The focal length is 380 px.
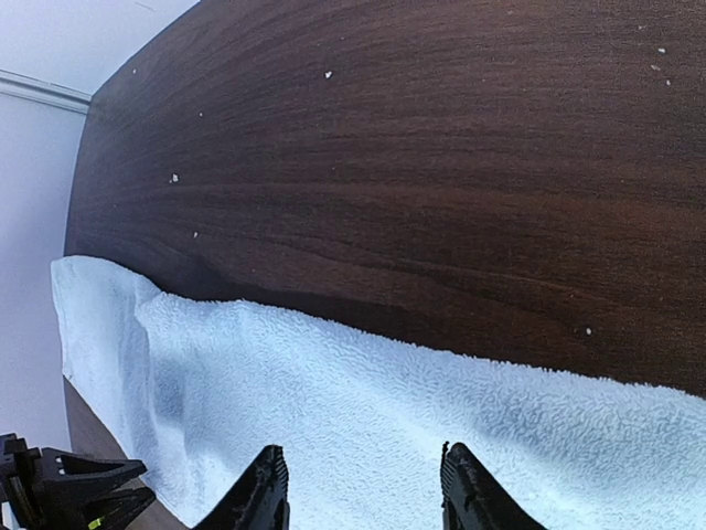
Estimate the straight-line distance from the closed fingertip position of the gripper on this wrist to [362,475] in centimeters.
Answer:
5.4

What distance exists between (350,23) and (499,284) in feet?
0.465

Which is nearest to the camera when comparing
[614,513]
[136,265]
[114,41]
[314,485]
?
[614,513]

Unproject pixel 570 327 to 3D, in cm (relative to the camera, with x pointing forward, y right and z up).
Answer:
(10.3, 6.6, -2.0)

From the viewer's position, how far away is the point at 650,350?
0.087 m

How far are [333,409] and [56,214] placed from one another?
1.942 ft

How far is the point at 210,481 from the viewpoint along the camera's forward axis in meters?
0.184

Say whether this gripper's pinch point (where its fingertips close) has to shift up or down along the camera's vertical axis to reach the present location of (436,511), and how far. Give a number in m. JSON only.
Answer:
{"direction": "down", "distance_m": 0.039}

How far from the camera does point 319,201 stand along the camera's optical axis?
0.528ft

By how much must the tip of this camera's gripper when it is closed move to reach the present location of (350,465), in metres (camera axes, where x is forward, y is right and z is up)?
(0.047, -0.005, -0.029)

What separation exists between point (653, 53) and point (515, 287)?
9.9 centimetres

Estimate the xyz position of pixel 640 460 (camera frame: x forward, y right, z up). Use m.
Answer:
(0.081, 0.087, -0.061)

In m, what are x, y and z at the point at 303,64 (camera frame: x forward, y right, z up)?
(0.175, -0.028, 0.103)

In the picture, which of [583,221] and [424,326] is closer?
[583,221]

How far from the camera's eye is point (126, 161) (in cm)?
29.9

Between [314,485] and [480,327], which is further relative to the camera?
[314,485]

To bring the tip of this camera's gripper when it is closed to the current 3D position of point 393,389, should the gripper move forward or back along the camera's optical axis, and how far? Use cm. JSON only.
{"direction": "forward", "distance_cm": 3.9}

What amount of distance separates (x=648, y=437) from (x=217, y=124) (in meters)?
0.260

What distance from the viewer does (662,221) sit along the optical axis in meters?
0.088

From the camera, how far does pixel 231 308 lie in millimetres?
173

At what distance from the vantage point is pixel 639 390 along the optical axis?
0.087 meters

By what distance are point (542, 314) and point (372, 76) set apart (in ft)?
0.389

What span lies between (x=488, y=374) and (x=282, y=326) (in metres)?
0.085

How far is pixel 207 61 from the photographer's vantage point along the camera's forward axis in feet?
0.759

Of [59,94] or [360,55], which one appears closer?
[360,55]

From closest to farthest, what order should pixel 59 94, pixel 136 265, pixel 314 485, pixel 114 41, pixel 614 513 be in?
1. pixel 614 513
2. pixel 314 485
3. pixel 136 265
4. pixel 114 41
5. pixel 59 94

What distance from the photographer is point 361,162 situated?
150 mm
